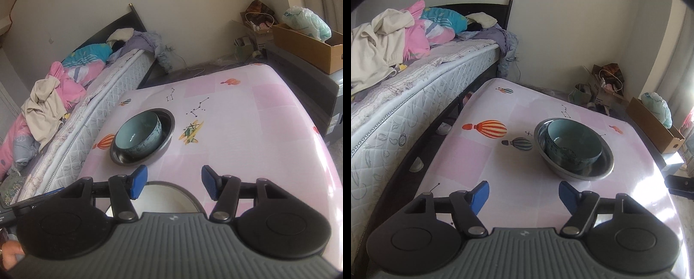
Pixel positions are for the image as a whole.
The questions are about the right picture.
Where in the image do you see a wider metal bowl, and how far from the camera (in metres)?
(604,169), 0.270 metres

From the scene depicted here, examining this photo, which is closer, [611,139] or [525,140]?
[525,140]

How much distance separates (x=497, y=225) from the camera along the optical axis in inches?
8.03

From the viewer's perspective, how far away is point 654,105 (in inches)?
28.42

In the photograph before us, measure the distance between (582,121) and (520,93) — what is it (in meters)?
0.22

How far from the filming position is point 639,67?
1.08 meters

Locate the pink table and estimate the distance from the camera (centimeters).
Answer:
[483,163], 27.6 centimeters

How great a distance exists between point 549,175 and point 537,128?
3.62 inches

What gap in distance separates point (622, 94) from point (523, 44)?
1174mm

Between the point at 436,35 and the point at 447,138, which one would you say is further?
the point at 436,35

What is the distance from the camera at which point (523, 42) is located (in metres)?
1.47

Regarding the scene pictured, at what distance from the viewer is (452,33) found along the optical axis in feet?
2.99

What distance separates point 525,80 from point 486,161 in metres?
1.68

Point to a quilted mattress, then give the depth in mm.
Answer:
(404, 107), 405 mm

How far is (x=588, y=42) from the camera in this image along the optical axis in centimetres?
135.9

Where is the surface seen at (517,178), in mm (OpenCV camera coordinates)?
(-11, 53, 271)

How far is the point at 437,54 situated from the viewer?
62.9 cm

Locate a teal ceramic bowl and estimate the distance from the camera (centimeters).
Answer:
(574, 143), 31.5 centimeters

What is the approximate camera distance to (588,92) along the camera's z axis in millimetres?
1479

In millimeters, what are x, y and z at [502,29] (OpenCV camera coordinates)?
(-198, -1096, 1201)

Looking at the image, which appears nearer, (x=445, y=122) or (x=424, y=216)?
(x=424, y=216)
